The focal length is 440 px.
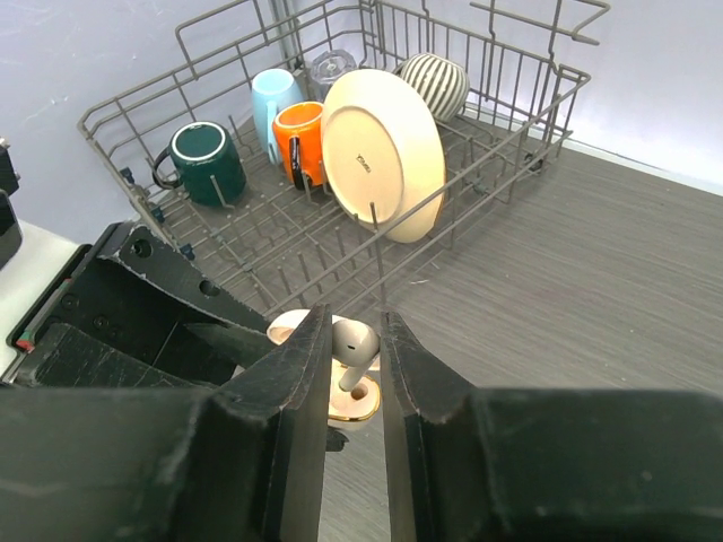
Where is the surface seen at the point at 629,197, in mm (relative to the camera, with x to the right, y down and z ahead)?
(377, -104, 620)

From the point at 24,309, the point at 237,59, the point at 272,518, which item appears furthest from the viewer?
the point at 237,59

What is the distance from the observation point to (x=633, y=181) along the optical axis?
634 millimetres

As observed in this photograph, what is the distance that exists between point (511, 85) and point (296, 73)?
1.377 feet

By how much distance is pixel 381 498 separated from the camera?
1.441 ft

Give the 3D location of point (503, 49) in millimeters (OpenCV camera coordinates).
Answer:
(189, -298, 590)

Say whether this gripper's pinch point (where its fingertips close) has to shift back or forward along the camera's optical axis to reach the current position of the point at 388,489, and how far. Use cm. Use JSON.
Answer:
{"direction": "back", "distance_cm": 8.7}

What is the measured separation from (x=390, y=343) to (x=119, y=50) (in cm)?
69.1

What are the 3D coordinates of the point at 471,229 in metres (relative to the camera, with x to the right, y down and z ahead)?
(0.150, -0.056, 0.612)

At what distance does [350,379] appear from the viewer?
162mm

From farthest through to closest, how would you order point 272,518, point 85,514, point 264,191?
point 264,191
point 272,518
point 85,514

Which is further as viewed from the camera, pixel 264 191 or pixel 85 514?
pixel 264 191

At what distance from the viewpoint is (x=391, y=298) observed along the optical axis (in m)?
0.563

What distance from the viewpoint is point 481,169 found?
66.1 cm

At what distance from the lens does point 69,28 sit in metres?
0.550

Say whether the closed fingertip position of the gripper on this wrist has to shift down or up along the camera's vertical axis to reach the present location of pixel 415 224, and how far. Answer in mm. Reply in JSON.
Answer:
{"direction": "up", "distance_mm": 68}

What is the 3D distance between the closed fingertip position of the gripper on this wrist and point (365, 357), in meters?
0.012

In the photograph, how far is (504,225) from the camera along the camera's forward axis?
61.1 cm

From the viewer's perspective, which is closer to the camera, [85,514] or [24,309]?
[85,514]

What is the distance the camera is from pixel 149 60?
654mm

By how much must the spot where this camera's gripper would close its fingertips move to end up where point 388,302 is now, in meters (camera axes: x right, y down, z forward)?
(0.034, 0.022, 0.411)

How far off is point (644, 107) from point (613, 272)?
25.4cm

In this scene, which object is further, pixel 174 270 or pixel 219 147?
pixel 219 147

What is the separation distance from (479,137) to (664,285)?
33.7 cm

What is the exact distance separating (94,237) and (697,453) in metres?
0.800

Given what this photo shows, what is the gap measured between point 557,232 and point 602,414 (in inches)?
24.37

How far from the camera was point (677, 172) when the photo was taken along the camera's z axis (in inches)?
25.52
